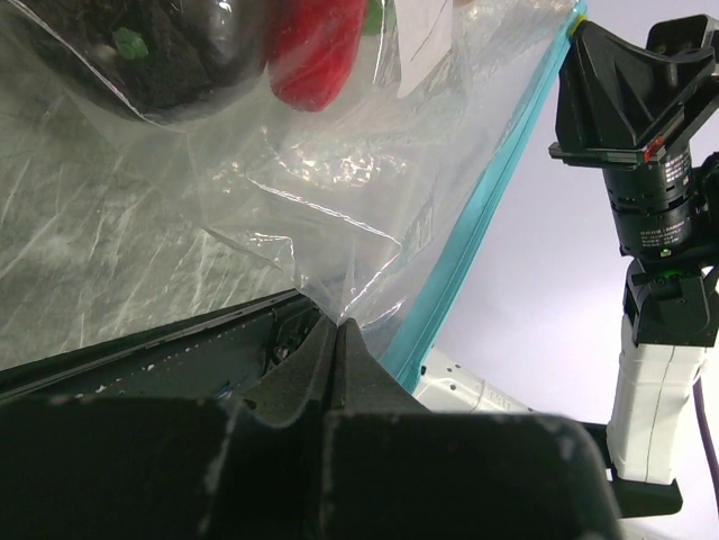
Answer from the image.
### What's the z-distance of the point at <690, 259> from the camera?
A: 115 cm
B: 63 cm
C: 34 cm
C

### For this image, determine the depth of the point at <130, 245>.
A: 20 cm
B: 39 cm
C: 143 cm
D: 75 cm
A

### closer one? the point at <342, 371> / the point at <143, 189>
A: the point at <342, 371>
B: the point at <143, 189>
A

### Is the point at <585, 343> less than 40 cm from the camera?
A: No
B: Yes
A

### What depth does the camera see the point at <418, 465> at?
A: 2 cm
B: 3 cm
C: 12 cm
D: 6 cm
B

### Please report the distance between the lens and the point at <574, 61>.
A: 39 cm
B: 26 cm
B

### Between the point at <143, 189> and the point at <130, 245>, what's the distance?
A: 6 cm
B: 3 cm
B

